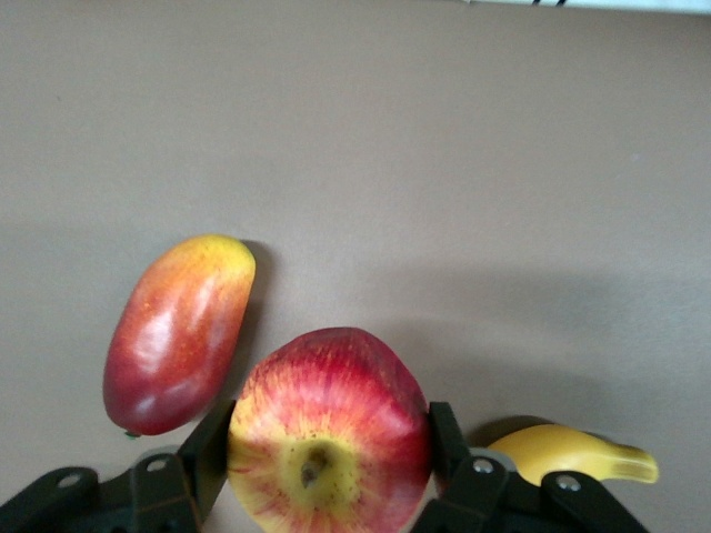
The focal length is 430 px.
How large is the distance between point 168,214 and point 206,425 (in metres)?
0.185

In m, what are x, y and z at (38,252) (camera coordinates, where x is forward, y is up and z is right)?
(0.288, 0.013, -0.216)

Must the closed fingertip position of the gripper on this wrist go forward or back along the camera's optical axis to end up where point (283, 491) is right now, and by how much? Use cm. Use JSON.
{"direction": "back", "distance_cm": 3.7}

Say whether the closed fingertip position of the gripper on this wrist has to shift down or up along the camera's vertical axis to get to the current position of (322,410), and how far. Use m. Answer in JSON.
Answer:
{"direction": "up", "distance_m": 0.021}

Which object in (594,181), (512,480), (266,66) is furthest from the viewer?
(266,66)

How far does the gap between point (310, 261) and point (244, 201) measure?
0.058 m

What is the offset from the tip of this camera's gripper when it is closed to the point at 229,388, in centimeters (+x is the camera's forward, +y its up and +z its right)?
(10.9, -1.2, -7.2)

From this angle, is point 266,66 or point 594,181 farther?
point 266,66

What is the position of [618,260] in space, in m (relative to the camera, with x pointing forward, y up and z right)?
(0.253, 0.006, 0.153)

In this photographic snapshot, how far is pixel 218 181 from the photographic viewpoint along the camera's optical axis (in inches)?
10.95

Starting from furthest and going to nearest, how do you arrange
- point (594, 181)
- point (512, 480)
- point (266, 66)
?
1. point (266, 66)
2. point (594, 181)
3. point (512, 480)

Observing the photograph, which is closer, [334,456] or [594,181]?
[334,456]

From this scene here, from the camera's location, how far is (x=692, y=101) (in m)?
0.253

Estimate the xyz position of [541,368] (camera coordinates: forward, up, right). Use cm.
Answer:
(25.4, -5.8, 10.8)

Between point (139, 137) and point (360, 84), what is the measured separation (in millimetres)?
150

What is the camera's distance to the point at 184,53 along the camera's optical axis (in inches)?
11.20

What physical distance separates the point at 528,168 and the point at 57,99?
315mm

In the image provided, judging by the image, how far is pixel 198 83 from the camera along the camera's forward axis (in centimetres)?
28.3

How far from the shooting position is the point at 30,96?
29.3 centimetres

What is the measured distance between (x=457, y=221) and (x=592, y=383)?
0.408ft

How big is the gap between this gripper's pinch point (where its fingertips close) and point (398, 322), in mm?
109

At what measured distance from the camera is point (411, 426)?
5.13 inches

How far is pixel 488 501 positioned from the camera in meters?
0.096

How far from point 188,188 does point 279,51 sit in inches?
4.21

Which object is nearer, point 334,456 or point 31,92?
point 334,456

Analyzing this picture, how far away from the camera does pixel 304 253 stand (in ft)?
0.888

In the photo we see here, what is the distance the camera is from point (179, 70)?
0.932 ft
